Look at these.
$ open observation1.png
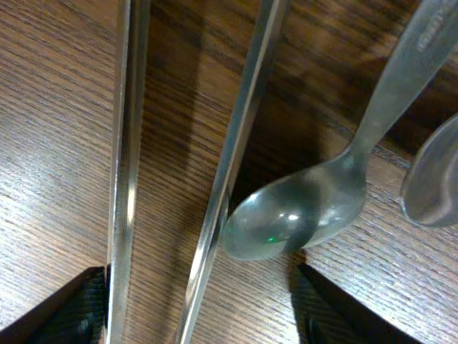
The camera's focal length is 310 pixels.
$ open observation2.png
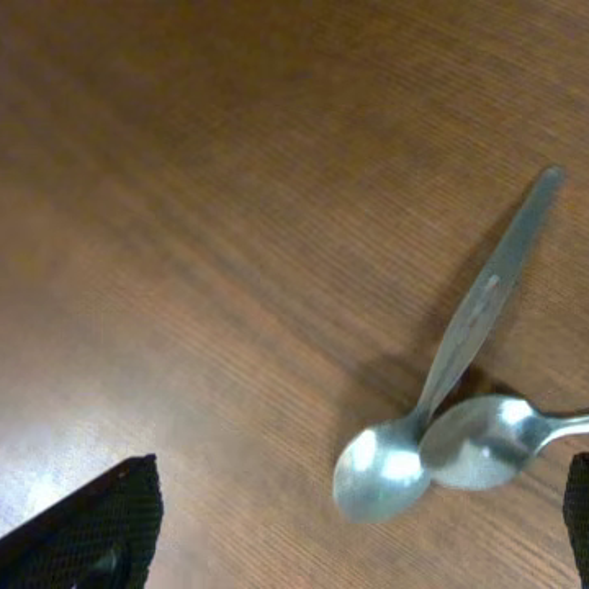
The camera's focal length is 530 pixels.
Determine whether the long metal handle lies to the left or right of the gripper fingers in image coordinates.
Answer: right
